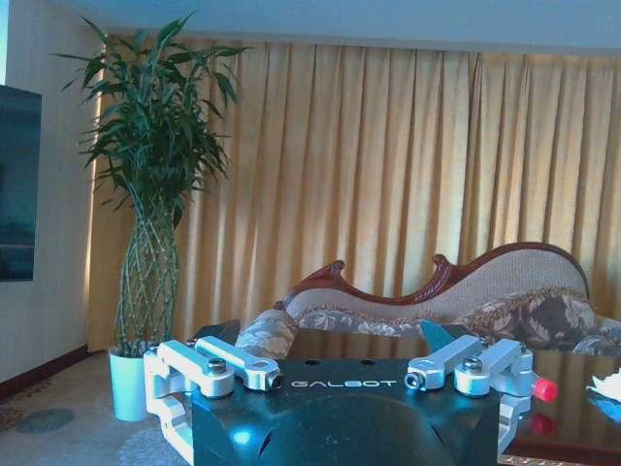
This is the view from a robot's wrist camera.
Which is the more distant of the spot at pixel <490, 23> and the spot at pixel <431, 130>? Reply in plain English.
the spot at pixel <431, 130>

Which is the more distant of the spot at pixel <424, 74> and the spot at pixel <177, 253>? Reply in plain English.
the spot at pixel <424, 74>

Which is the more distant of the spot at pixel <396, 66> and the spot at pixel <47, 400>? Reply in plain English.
the spot at pixel <396, 66>

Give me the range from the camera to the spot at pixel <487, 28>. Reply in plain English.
The camera is 2.21 m from the spot at pixel <487, 28>.

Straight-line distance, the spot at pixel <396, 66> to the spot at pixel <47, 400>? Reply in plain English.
About 3.00 m apart.

